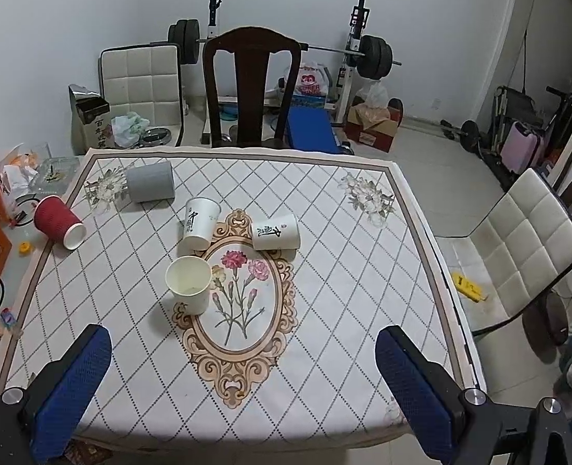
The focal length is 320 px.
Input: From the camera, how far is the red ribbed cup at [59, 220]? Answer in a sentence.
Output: I'd estimate 525 millimetres.
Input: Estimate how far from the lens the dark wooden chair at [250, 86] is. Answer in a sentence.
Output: That's 1297 millimetres.
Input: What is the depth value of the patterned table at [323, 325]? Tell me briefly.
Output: Around 549 millimetres.
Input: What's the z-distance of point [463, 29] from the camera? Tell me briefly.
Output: About 2049 millimetres.
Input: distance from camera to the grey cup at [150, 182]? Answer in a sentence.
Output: The grey cup at [150, 182] sits about 633 millimetres away.
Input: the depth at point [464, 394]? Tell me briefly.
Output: Maybe 75 millimetres.
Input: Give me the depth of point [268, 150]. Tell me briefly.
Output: 872 millimetres.
